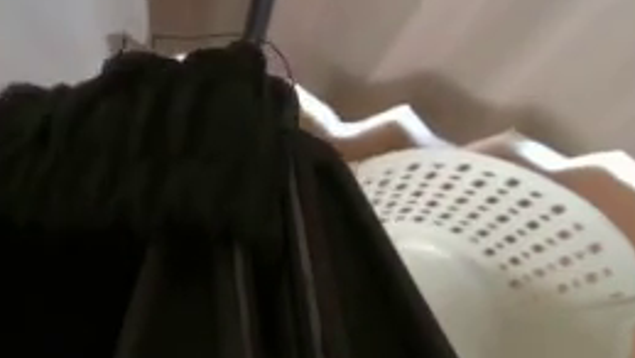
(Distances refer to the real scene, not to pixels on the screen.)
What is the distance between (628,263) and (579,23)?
0.321m

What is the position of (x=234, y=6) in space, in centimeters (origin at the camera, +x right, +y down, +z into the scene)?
(-12.1, -24.7, 113.8)

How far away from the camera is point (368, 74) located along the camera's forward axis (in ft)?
4.295

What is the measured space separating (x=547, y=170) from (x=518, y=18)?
1.576 feet

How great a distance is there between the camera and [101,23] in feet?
2.976

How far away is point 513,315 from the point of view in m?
1.337

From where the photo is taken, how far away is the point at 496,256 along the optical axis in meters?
1.327

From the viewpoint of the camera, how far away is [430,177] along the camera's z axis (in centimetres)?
119.4

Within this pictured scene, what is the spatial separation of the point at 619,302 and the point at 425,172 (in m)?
0.306

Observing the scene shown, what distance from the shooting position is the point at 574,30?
1.112 m

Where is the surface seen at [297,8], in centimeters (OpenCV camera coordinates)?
(-3.2, -24.8, 117.4)

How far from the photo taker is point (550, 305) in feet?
4.163

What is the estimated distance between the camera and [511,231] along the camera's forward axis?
126.8cm

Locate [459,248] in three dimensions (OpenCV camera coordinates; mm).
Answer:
(228, 115, 1367)

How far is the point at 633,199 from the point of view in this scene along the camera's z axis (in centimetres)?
156.9
